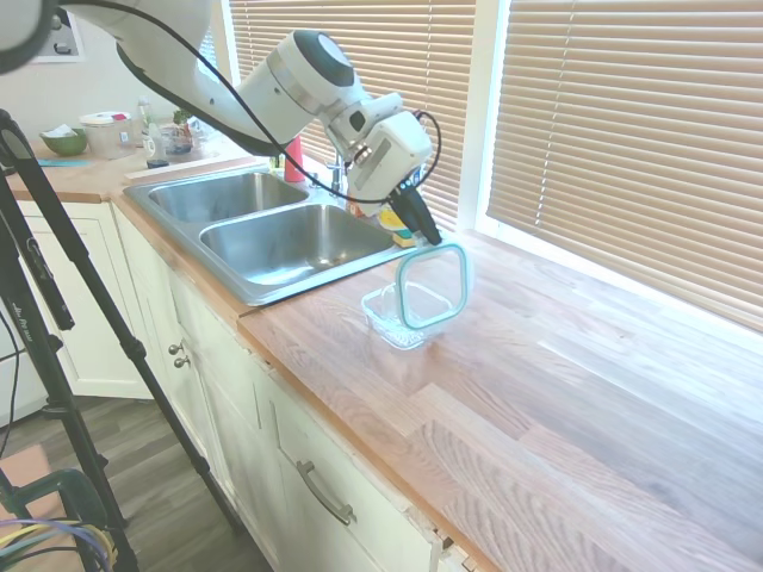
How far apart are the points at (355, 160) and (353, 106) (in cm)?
7.3
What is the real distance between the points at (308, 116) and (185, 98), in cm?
15.7
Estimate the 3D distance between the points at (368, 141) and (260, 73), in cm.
16.0
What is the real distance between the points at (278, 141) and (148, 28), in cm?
24.2
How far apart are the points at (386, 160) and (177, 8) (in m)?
0.315
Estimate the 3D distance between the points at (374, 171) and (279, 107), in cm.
16.0
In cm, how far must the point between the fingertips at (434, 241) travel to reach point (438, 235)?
1.1
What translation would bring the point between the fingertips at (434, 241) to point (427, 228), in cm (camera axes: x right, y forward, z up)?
-1.2, -1.3, 1.8
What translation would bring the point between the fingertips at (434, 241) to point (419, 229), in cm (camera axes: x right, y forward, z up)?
-2.3, -0.2, 1.7
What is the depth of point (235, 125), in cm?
59.1
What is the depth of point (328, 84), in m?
0.585
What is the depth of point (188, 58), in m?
0.456
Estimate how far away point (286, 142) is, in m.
0.646
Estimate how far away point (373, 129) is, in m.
0.620
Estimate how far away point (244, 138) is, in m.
0.613
